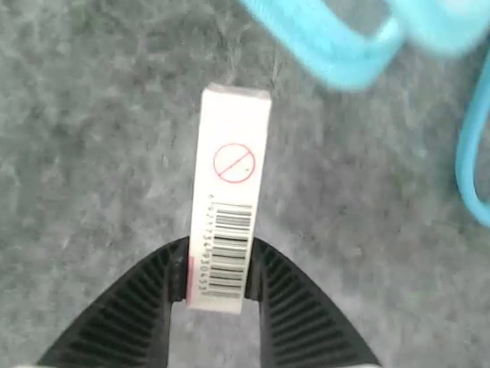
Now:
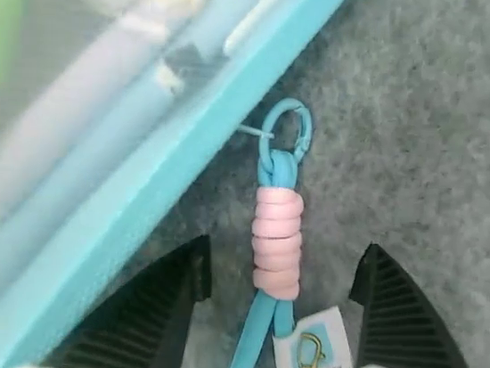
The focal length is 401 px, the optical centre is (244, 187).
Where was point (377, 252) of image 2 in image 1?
on the gripper
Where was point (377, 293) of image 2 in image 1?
on the gripper
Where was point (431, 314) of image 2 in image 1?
on the gripper
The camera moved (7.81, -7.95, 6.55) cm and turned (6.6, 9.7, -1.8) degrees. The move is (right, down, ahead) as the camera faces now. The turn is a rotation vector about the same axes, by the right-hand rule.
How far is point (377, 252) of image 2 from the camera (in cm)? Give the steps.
In image 1: it moves with the camera, so can't triangulate
Estimated depth: about 12.2 cm
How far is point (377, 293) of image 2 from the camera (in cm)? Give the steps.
In image 1: it moves with the camera, so can't triangulate
Estimated depth: about 10.4 cm
